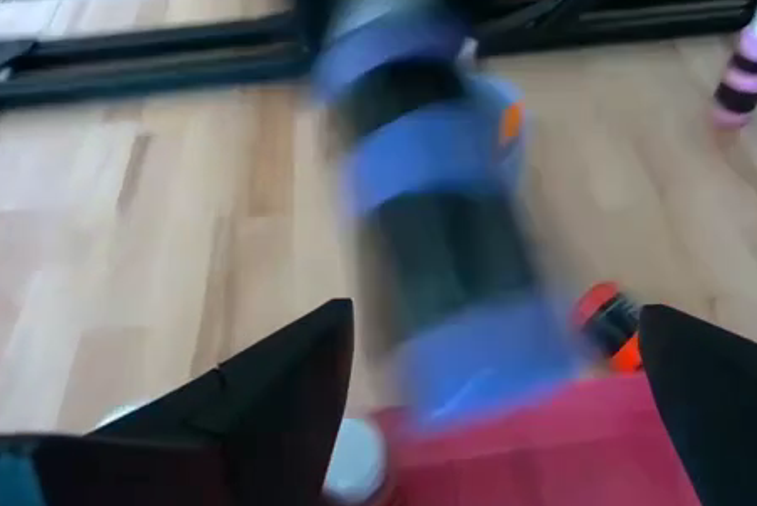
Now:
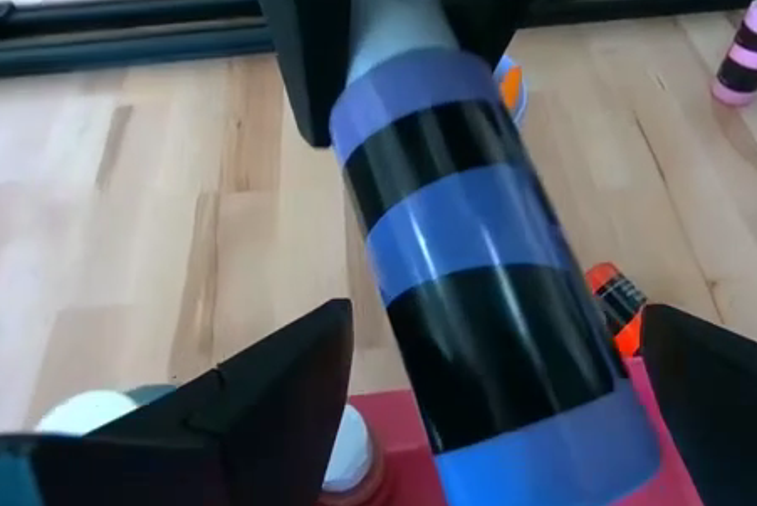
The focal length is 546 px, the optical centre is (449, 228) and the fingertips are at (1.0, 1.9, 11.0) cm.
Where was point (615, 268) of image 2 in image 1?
[616, 286]
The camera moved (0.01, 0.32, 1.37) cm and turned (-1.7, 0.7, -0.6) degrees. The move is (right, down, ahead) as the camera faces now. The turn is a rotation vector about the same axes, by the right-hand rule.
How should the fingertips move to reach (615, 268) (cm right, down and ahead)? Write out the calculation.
In image 1: (616, 286)
Lens distortion: small
Without the rotation = (616, 286) rotated by (1.7, -0.7, 0.6) degrees = (608, 271)
Shift in x = 608 − 615 = -7 px, too small to triangulate
Depth ≈ 30.9 cm
Right of the camera = (x − centre x) × depth ÷ focal length = (615 − 449) × 30.9 ÷ 546 = 9.4 cm
Down from the camera = (y − centre y) × depth ÷ focal length = (268 − 228) × 30.9 ÷ 546 = 2.3 cm
Offset = (right, down, depth) − fingertips = (9.4, 2.3, 30.9) − (1.0, 1.9, 11.0) = (8.4, 0.4, 19.9) cm
Between the fingers? no
